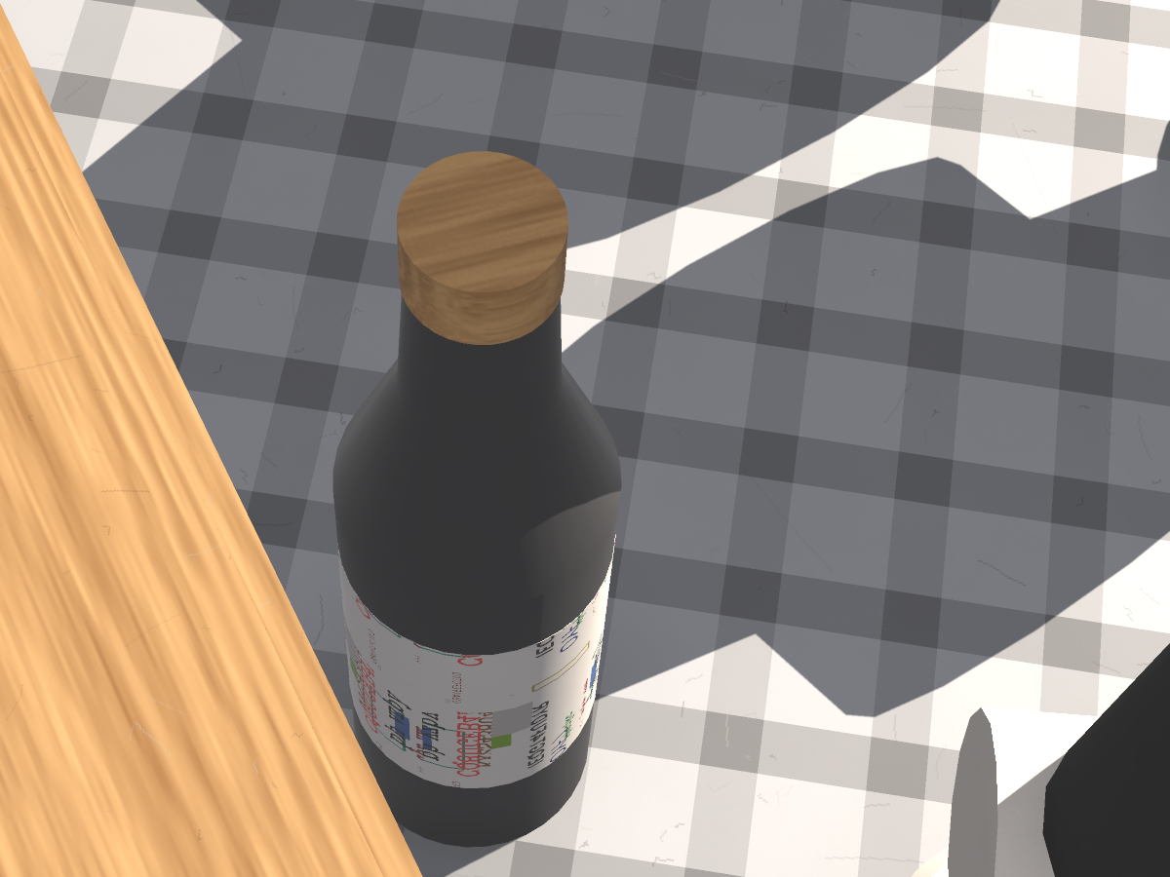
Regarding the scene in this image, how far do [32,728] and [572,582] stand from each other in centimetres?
22.6

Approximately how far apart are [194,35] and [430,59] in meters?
0.07

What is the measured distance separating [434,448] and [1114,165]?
33.2 cm

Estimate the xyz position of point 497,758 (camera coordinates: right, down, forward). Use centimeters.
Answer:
(-2.0, 7.4, 55.9)

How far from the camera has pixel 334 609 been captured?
63.9cm

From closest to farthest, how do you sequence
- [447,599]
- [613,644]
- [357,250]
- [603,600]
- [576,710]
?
[447,599] < [603,600] < [576,710] < [613,644] < [357,250]

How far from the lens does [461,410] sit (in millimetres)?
450

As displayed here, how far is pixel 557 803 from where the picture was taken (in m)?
0.61

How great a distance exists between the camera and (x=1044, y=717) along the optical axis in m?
0.49

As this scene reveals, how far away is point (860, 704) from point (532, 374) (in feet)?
0.72

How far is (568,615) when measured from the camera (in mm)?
509

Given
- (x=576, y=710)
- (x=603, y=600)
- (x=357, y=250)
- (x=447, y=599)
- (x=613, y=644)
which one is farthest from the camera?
(x=357, y=250)

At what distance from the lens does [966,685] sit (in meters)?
0.64

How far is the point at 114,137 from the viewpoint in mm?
712

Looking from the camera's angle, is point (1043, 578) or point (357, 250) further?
point (357, 250)

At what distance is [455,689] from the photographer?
524 millimetres

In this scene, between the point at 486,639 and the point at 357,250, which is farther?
the point at 357,250

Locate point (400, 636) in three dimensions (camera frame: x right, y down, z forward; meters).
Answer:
(-0.039, 0.042, 0.510)

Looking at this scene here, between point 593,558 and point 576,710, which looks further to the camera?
point 576,710

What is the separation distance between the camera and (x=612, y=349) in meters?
0.68

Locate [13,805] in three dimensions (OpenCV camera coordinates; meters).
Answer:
(-0.065, 0.042, 0.274)

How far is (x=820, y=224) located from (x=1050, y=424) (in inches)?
3.55

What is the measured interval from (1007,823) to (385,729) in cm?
15.8
